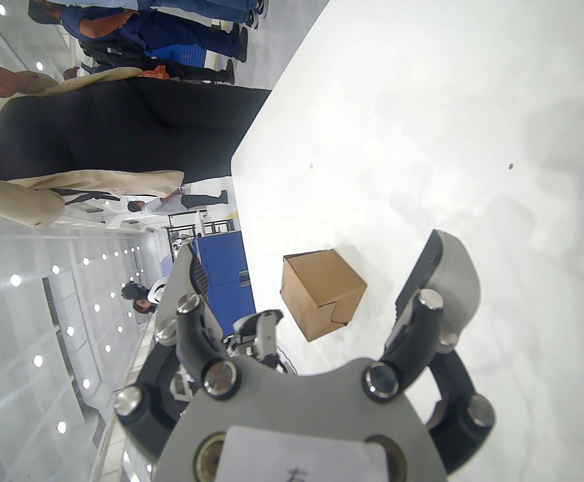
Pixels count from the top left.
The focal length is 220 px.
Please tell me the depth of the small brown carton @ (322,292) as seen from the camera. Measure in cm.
From the viewpoint of this photo, the small brown carton @ (322,292) is 26.2cm away.
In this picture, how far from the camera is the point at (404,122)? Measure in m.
The depth of the point at (404,122) is 0.207m.
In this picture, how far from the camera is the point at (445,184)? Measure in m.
The point at (445,184) sits 0.186m from the camera.
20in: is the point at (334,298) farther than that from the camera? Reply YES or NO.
NO.
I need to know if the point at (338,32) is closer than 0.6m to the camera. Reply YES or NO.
YES.
